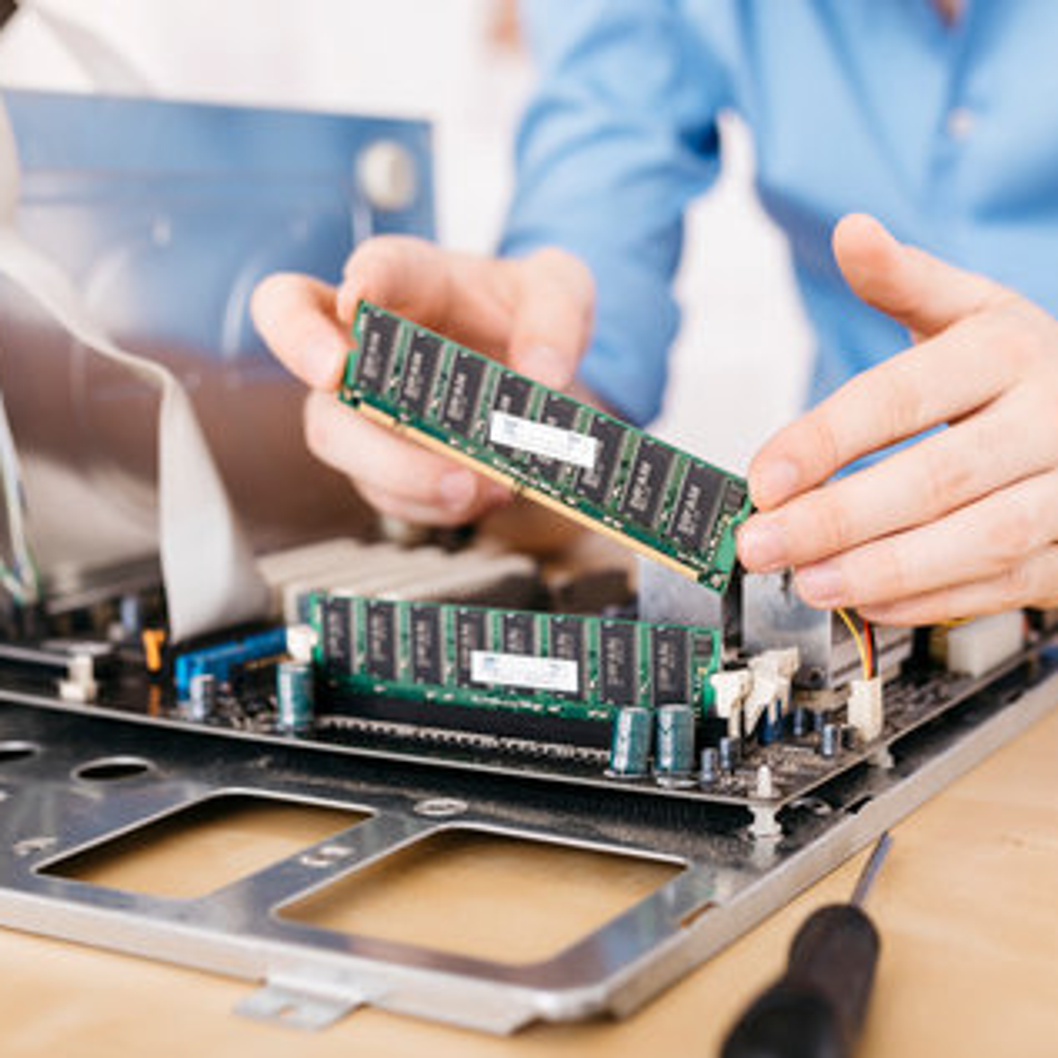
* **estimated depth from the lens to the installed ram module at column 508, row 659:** 766 mm
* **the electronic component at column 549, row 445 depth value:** 780 mm
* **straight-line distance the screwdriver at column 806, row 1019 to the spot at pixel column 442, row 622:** 239 mm
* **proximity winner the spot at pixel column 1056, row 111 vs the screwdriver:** the screwdriver
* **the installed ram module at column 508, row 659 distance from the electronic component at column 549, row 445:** 69 mm
